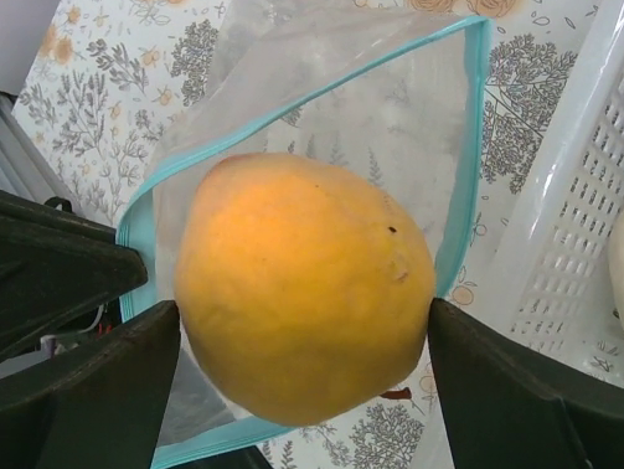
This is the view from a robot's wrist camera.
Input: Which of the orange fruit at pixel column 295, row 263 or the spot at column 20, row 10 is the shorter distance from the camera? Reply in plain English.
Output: From the camera's viewpoint, the closer of the orange fruit at pixel column 295, row 263 and the spot at column 20, row 10 is the orange fruit at pixel column 295, row 263.
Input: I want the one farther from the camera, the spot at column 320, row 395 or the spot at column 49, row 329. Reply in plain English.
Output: Of the pair the spot at column 320, row 395 and the spot at column 49, row 329, the one farther out is the spot at column 49, row 329.
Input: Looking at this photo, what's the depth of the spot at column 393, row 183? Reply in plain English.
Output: The camera sees the spot at column 393, row 183 at a depth of 325 mm.
